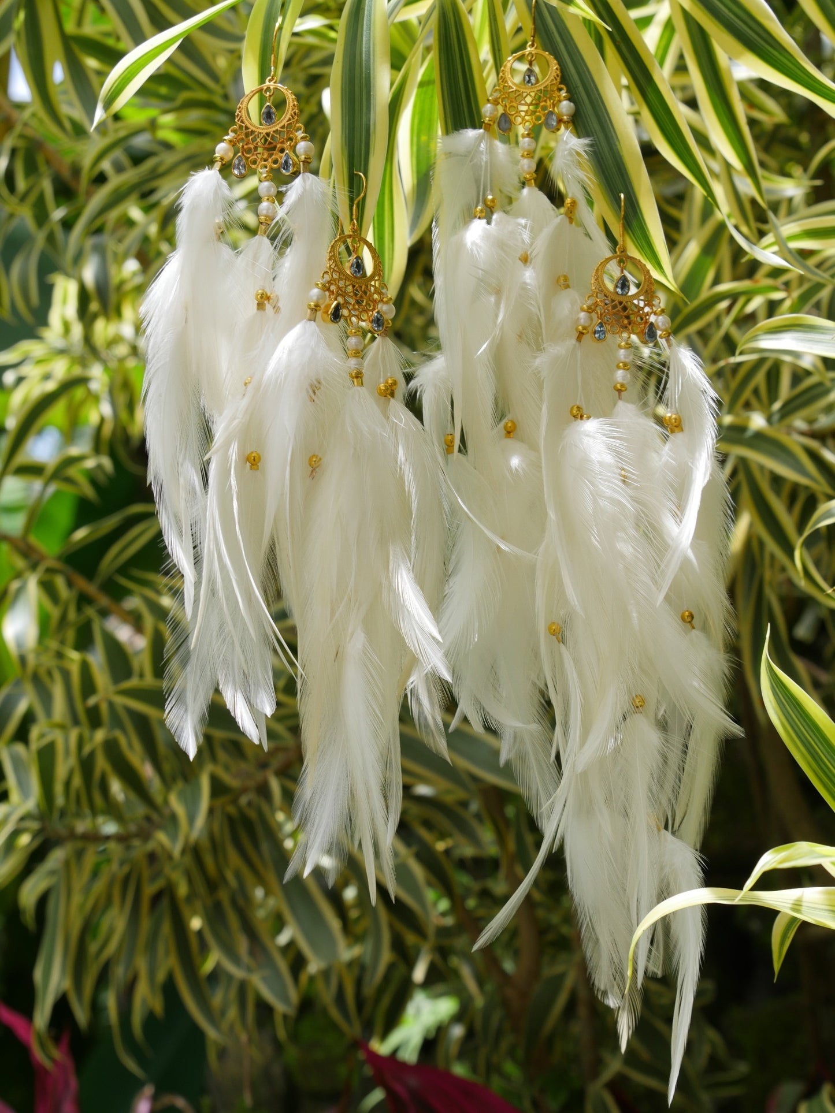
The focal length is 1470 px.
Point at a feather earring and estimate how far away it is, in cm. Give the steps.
Position in the image: (627, 631)
Edges: (620, 237), (674, 1085)
Size in the image = √((674 − 620)² + (1085 − 237)²) = 850 px
True size ≈ 23.0 cm
Depth = focal length × true size ÷ size in the image = 1470 × 23.0 ÷ 850 = 39.8 cm
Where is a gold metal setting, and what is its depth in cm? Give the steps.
Position in the image: (351, 284)
Edges: (355, 170), (360, 378)
Size in the image = √((360 − 355)² + (378 − 170)²) = 208 px
True size ≈ 5.6 cm
Depth = focal length × true size ÷ size in the image = 1470 × 5.6 ÷ 208 = 39.6 cm
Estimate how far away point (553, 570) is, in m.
0.396
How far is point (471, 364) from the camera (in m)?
0.400
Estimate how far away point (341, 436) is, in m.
0.387
